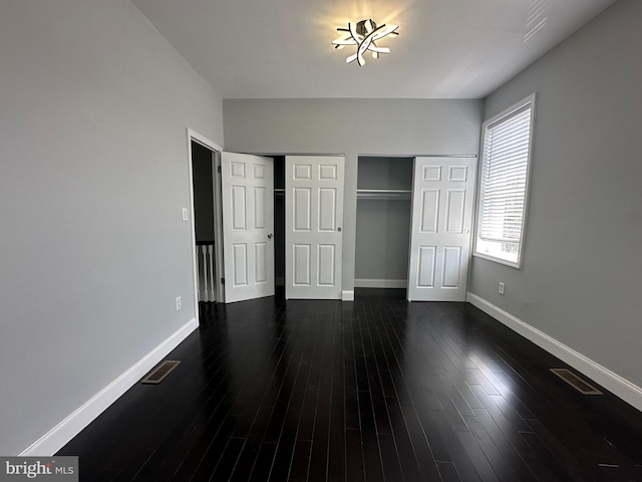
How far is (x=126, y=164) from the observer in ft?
6.35

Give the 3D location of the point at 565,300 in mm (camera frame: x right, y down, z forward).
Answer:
(2147, 525, 2373)

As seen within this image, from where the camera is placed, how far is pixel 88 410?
162cm

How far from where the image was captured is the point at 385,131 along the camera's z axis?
3.69m

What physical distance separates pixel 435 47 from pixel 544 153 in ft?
4.79

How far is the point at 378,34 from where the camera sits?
2.20m

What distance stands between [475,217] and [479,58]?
6.33 ft

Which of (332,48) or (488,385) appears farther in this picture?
(332,48)

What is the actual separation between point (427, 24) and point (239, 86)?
218 centimetres

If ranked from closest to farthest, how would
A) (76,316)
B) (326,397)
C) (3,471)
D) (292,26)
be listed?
(3,471) < (76,316) < (326,397) < (292,26)

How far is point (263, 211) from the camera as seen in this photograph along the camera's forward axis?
395cm

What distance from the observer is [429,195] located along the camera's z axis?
379cm

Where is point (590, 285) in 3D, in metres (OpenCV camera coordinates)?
(2.14, 0.35, 2.15)

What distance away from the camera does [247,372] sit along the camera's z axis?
7.10ft

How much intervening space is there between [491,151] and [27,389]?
466 cm

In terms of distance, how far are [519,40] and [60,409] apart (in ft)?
13.9

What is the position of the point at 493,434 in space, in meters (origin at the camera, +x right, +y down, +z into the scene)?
(1.00, 1.12, 1.57)

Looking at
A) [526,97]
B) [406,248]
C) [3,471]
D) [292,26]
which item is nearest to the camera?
[3,471]

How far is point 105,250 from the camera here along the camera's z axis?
5.74ft

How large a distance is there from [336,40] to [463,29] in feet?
3.46

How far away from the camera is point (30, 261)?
129cm

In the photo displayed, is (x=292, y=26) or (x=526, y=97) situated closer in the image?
(x=292, y=26)

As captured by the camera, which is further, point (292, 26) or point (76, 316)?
point (292, 26)
